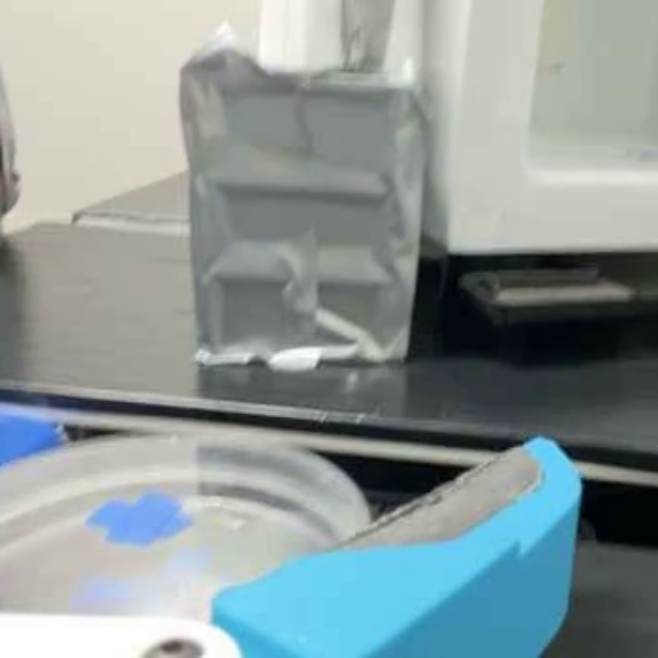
### Where along the depth axis is the silver-wrapped block, counting from the camera in cm?
32.2

### Where along the depth axis is the higher bench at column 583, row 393, counting from the camera in cm?
32.7

### Not the length, the width: how wide is the silver-wrapped block in cm?
8.9

